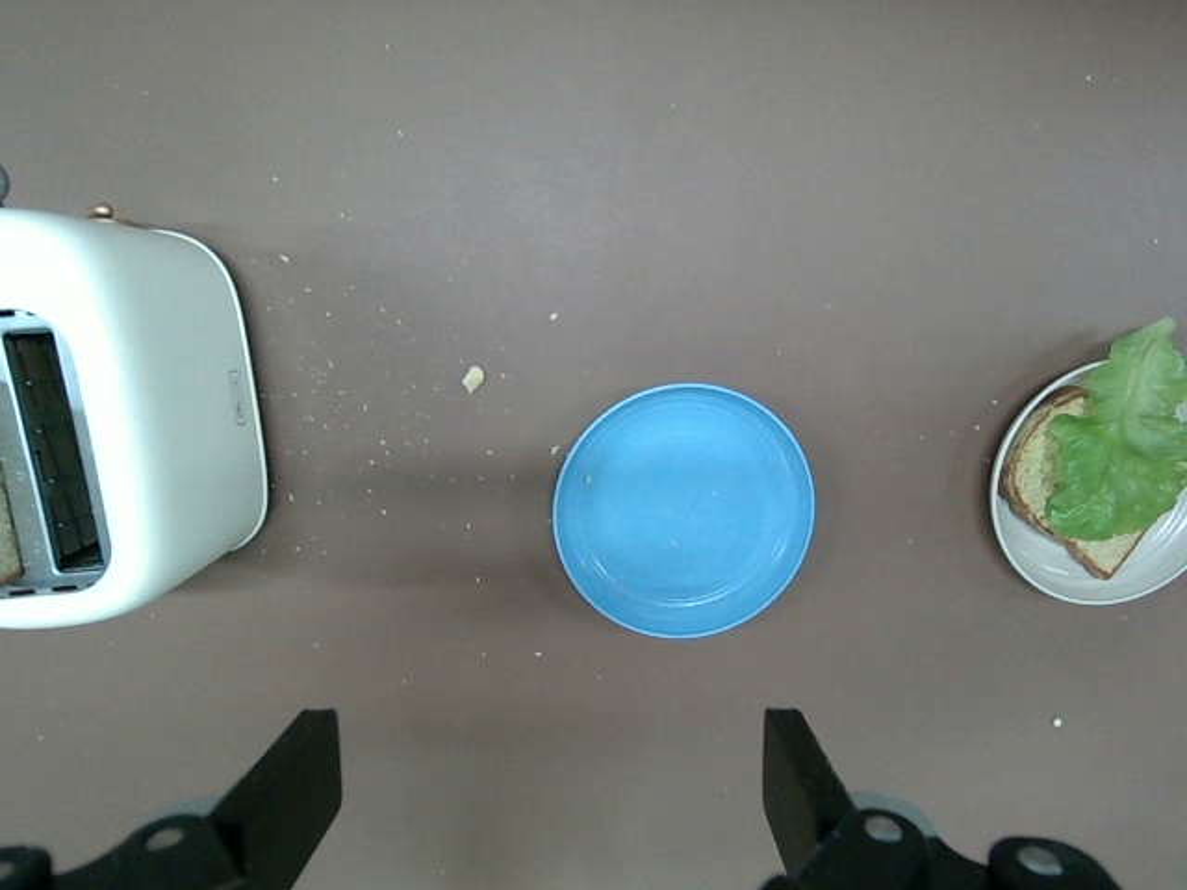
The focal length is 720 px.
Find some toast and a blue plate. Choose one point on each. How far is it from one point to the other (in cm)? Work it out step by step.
Toast: pixel (1028, 490), depth ≈ 55.7 cm
Blue plate: pixel (687, 499), depth ≈ 55.9 cm
Gap in the image plane ≈ 26.7 cm
Depth gap = 55.9 - 55.7 = 0.2 cm
Total distance = sqrt(gap in the image plane^2 + depth gap^2) = sqrt(26.7^2 + 0.2^2) = 26.7 cm
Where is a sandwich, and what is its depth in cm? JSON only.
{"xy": [1095, 471], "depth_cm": 54.3}
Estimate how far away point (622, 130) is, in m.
0.509
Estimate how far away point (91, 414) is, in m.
0.367
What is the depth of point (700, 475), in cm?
55.5
